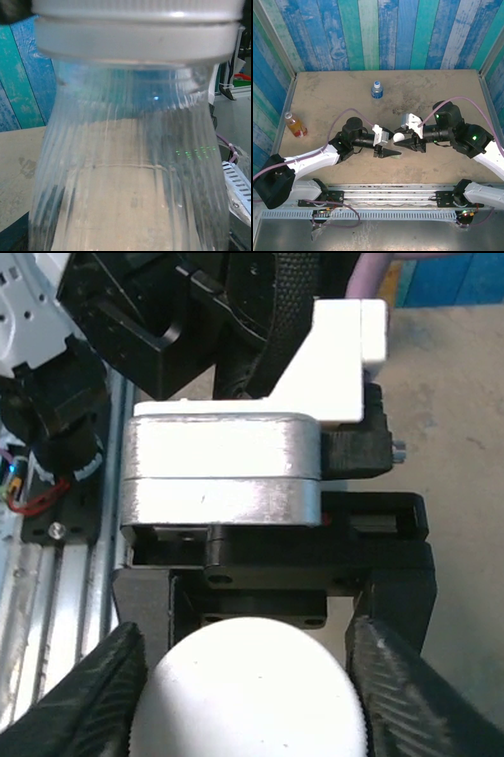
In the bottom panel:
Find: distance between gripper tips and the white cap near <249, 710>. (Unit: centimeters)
1.6 cm

